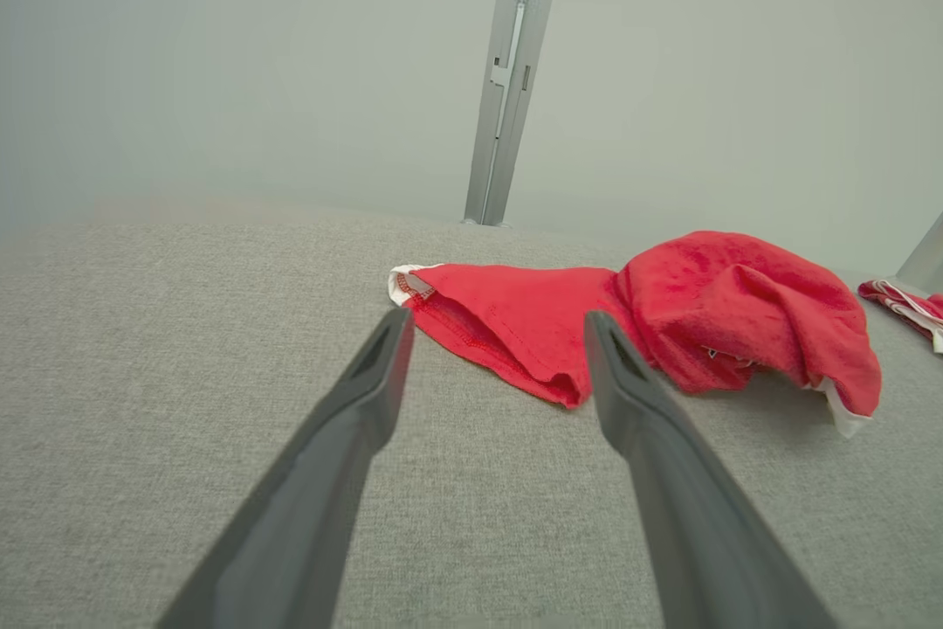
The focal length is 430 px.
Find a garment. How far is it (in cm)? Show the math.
Position in the image: (724, 307)
Opposite edges: (390, 294), (867, 342)
Size in the image = √((867 − 390)² + (342 − 294)²) = 479 px
Physical size ≈ 29.1 cm
Depth = focal length × physical size / size in the image = 430 × 29.1 / 479 = 26.1 cm
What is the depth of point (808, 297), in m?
0.269
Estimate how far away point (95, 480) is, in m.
0.174
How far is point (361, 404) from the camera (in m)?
0.077
